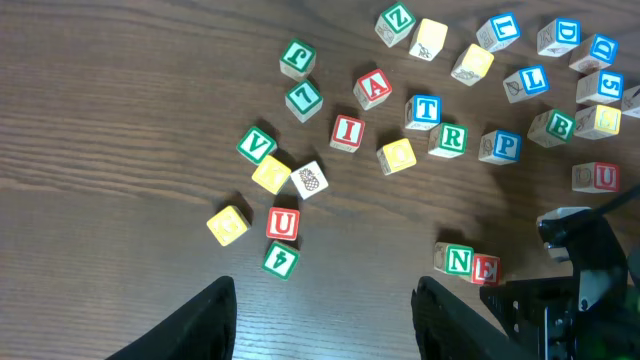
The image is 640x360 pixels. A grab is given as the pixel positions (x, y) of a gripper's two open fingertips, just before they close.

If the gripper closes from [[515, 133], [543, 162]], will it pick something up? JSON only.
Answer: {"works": false, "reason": "slips"}

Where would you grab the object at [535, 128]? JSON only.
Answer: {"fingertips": [[527, 154], [557, 104]]}

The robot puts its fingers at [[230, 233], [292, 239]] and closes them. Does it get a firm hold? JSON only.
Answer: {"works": false, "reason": "finger_hits_object"}

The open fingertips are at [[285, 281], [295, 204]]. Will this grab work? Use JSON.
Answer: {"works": true}

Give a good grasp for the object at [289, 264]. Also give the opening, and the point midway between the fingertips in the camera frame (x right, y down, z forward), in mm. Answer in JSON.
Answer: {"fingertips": [[258, 239], [309, 244]], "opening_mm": 55, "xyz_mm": [-41, 66, 349]}

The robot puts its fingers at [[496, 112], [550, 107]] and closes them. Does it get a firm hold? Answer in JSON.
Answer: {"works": false, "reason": "slips"}

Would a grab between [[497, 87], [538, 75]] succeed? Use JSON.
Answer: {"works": true}

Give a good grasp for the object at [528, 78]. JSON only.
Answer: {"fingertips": [[500, 104], [529, 62]]}

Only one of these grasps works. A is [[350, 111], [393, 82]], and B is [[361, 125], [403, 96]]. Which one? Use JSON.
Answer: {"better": "A", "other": "slips"}

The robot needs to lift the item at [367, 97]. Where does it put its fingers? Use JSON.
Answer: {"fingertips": [[341, 102], [397, 84]]}

